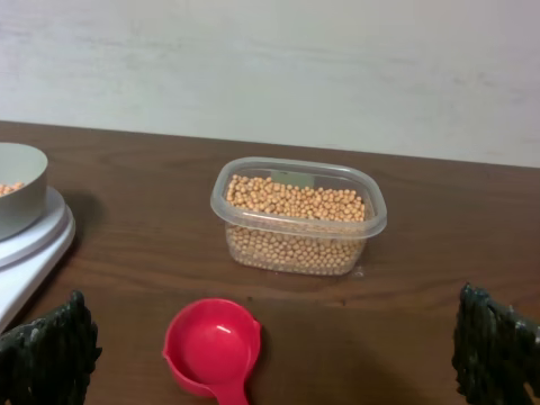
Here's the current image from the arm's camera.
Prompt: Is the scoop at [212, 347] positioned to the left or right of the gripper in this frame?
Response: left

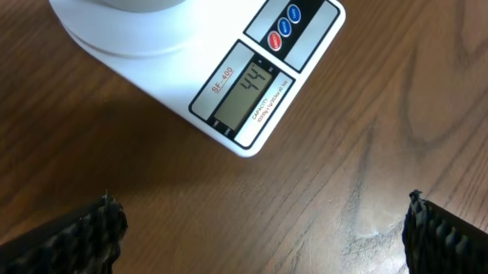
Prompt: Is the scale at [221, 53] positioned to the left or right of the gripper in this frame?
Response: left

